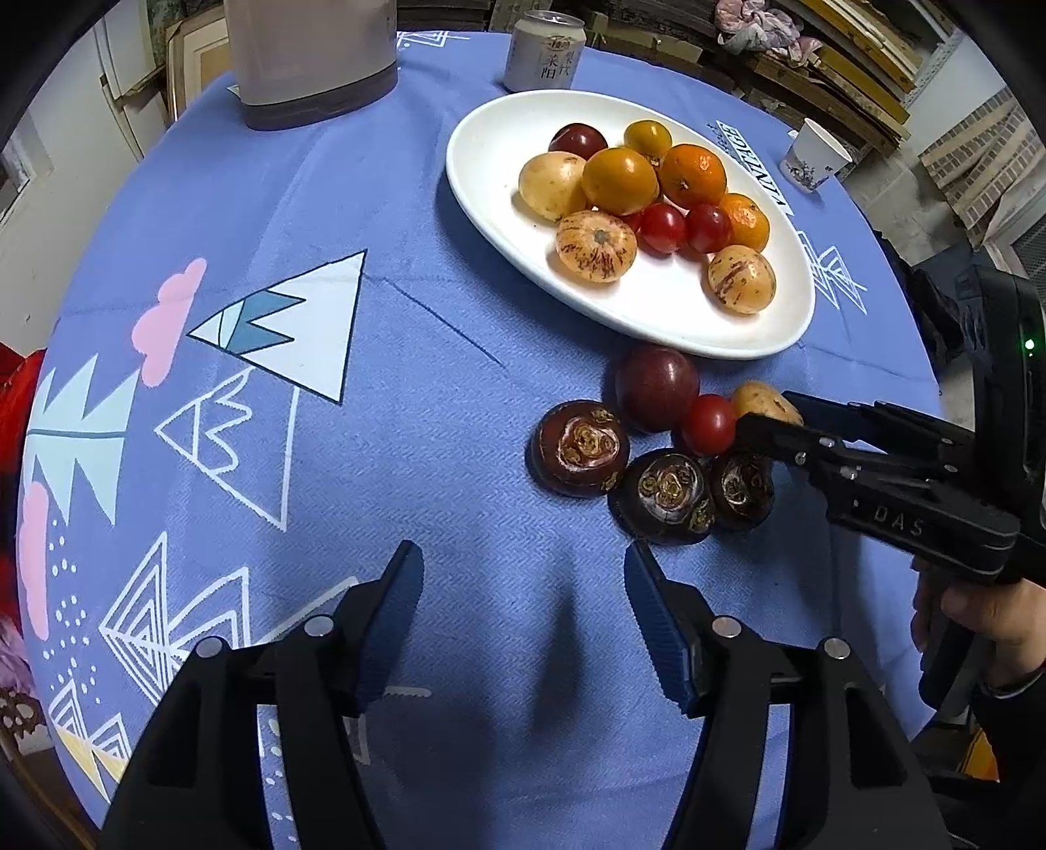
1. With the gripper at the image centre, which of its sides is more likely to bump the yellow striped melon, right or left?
right
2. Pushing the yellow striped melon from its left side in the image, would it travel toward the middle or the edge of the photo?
the edge
